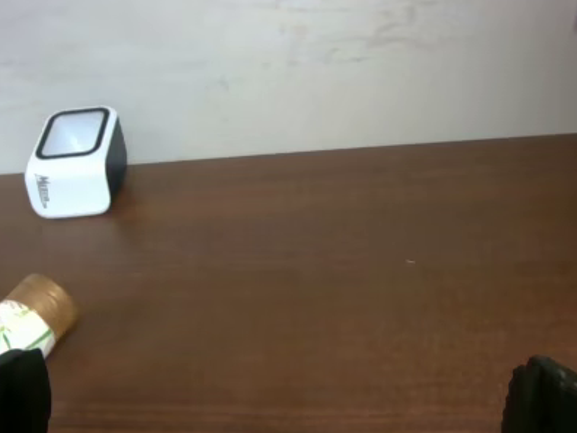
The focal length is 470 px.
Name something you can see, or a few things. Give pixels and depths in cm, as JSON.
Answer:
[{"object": "wall", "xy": [394, 34], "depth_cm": 56.1}]

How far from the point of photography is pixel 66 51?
56.5 centimetres

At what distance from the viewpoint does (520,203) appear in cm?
48.3

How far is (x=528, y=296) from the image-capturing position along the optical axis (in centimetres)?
36.3

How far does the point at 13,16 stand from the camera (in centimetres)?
54.4

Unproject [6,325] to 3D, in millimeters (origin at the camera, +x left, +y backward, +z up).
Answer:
(186, -304, -72)

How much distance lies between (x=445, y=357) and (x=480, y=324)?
0.145 ft

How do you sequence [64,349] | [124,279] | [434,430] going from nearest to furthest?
1. [434,430]
2. [64,349]
3. [124,279]

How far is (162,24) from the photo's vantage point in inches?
21.70

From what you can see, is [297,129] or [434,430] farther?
[297,129]

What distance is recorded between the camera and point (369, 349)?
12.93 inches

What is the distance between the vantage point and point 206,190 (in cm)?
55.8

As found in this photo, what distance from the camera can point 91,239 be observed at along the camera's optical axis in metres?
0.481

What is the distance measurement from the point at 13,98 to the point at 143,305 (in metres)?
0.389

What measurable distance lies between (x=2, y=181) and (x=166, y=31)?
0.311 m

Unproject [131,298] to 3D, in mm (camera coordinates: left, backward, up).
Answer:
(132, -394, -69)

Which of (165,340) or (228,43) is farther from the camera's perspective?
(228,43)

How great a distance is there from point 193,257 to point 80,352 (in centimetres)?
13.2
